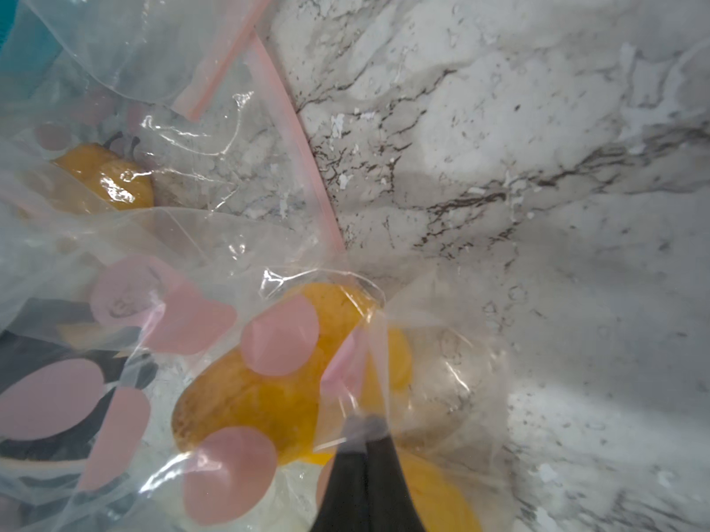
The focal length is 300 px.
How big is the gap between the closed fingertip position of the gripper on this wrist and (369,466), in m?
0.02

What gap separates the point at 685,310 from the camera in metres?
0.09

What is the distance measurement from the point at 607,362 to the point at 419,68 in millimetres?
126

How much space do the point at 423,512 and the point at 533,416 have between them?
55 millimetres

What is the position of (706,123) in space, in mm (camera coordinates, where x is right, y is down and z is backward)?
(101, -38, -84)

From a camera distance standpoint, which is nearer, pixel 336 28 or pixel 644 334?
pixel 644 334

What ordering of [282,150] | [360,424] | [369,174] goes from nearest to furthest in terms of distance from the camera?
[360,424]
[369,174]
[282,150]

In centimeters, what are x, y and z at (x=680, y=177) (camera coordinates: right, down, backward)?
(9.7, -2.5, -8.8)

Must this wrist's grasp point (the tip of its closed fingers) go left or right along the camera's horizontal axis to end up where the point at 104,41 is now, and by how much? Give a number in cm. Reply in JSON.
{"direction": "left", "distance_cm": 10.4}

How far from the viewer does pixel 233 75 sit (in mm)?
182

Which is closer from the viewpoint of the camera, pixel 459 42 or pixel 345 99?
pixel 459 42

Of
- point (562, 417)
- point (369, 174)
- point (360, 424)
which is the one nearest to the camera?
point (360, 424)

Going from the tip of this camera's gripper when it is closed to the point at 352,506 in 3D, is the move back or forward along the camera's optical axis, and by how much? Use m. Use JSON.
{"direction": "back", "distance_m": 0.033}

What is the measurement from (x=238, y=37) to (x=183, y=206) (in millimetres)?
125

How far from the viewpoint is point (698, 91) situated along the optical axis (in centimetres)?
8.4

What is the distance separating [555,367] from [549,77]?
9.7cm

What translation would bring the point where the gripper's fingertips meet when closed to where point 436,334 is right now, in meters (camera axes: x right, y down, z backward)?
(0.036, -0.021, -0.039)

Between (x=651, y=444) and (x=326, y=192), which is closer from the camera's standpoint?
(x=651, y=444)

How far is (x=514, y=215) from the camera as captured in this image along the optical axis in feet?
0.37

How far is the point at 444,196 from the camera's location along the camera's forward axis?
0.12 meters

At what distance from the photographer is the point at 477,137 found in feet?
0.38

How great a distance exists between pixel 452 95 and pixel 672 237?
0.09m

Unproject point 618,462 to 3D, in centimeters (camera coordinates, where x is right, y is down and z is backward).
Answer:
(9.3, 6.5, -10.5)

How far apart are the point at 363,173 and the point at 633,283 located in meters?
0.11

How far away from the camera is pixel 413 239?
0.13 meters

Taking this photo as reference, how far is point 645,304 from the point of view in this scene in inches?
3.77

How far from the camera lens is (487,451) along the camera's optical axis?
0.422 ft
